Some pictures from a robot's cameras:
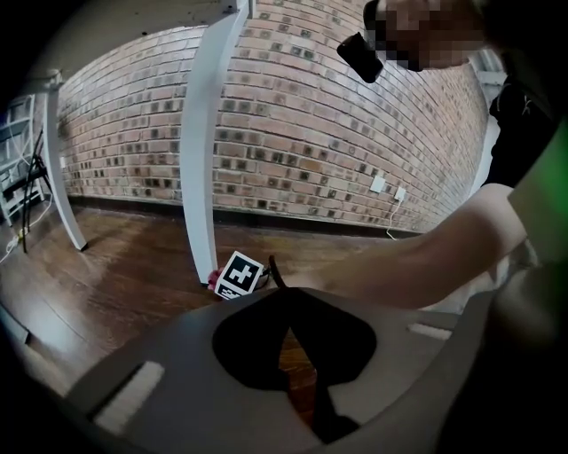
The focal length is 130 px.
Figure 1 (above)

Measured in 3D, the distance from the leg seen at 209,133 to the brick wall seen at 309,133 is forty-seven centimetres.
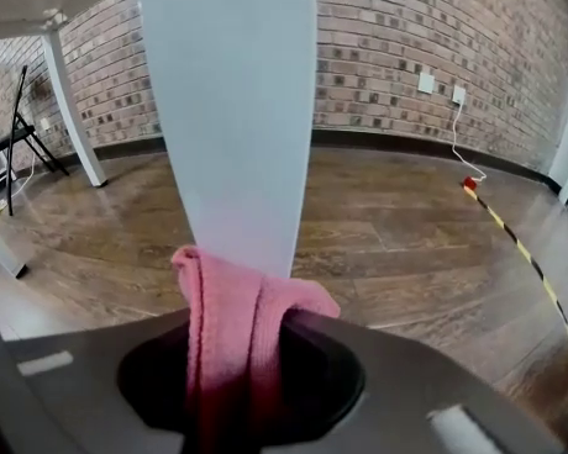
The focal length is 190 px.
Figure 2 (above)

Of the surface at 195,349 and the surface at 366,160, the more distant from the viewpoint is the surface at 366,160.
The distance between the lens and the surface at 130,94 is sixty centimetres.
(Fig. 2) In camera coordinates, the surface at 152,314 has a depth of twenty-six centimetres.
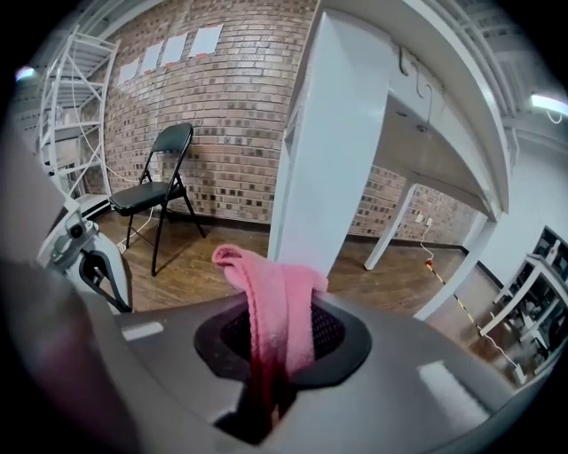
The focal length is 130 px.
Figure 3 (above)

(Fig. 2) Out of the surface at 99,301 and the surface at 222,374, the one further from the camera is the surface at 99,301.
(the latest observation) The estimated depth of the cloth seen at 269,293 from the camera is seven centimetres.
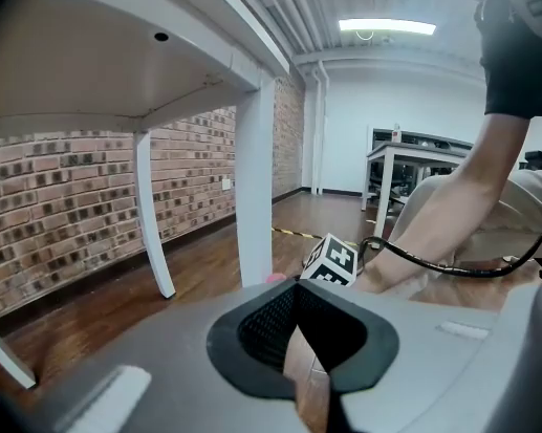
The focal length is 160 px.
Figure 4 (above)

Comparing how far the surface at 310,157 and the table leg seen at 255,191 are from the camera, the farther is the surface at 310,157.
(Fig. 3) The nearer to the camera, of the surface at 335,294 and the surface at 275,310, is the surface at 275,310.
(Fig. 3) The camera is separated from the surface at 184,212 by one hundred one centimetres.
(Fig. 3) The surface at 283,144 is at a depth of fifty-one centimetres.
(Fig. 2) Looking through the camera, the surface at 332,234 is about forty-five centimetres away.
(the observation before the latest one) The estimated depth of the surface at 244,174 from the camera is ninety centimetres.
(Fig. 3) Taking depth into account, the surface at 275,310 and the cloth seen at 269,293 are one centimetre apart.
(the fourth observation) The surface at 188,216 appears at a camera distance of one hundred ten centimetres.
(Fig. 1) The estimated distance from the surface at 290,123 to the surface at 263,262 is sixty centimetres.
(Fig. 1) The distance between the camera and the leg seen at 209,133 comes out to twenty centimetres.
